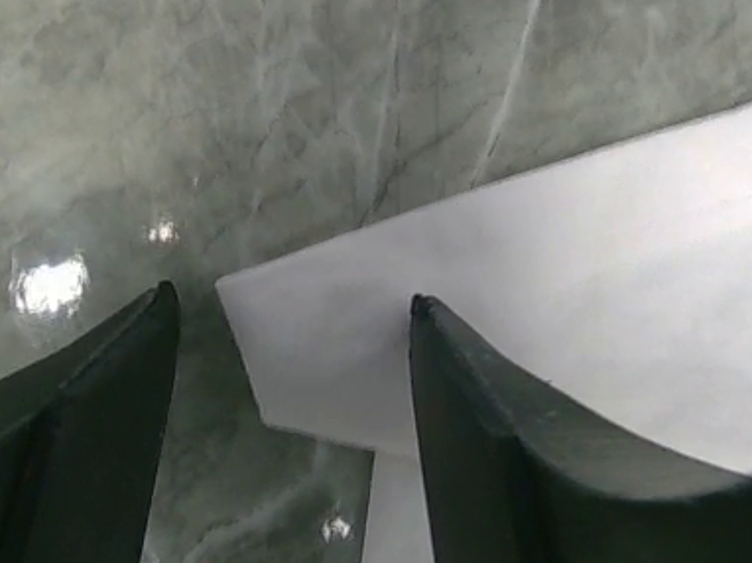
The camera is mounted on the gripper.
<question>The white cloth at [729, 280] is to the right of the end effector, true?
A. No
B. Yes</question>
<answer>B. Yes</answer>
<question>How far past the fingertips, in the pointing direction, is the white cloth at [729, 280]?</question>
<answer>16 mm.</answer>
